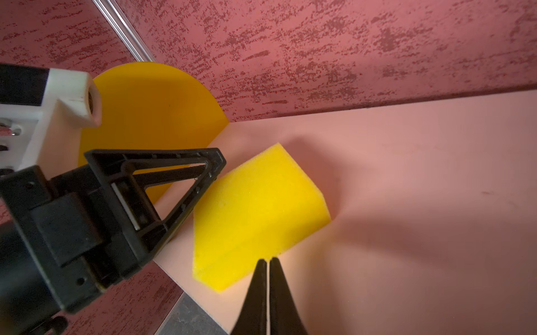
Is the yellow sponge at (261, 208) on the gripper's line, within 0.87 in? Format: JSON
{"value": true}
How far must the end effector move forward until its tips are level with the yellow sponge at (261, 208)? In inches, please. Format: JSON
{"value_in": 1.2}
